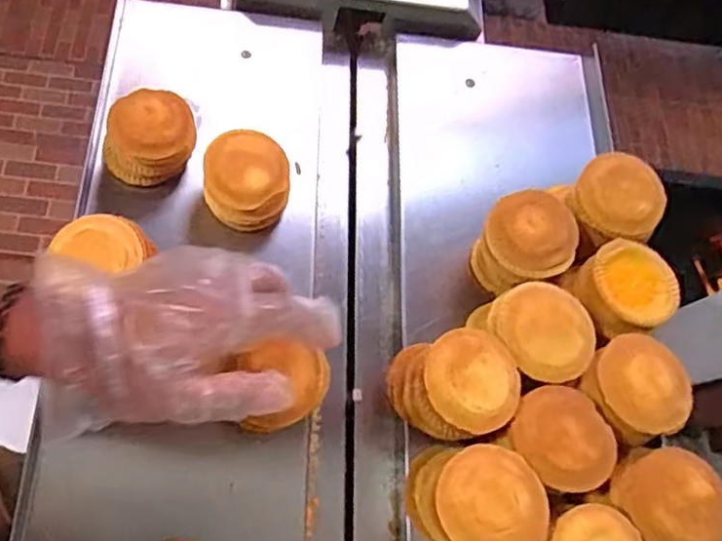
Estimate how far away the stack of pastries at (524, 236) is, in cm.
55.4
